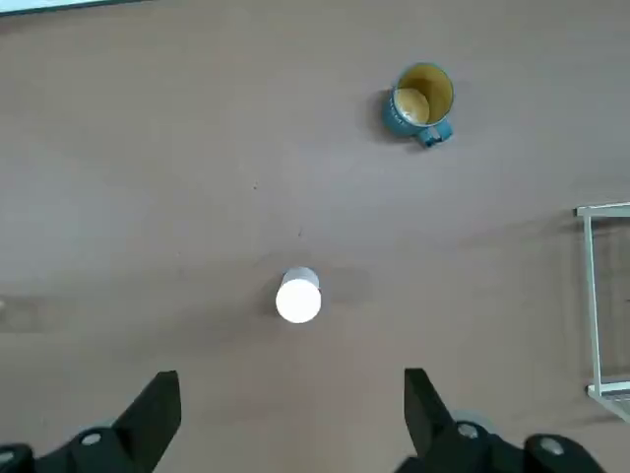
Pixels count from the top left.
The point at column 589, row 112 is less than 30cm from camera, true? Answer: No.
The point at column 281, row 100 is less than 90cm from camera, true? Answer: Yes.
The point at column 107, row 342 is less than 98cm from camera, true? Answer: Yes.
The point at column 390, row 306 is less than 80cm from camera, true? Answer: Yes.
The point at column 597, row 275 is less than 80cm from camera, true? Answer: Yes.
